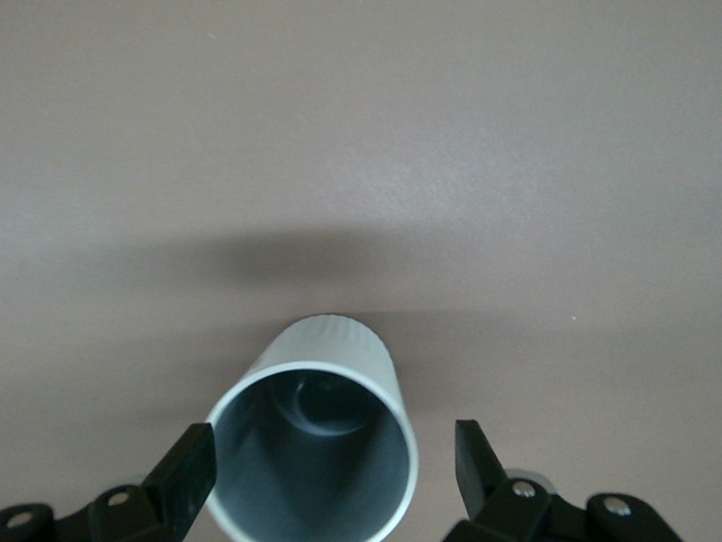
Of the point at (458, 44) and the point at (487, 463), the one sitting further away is the point at (458, 44).
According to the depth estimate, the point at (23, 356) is 258 mm from the camera.
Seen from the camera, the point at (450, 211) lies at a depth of 248 mm.
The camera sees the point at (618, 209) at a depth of 247 mm.
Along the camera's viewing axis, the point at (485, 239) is 250 mm out.
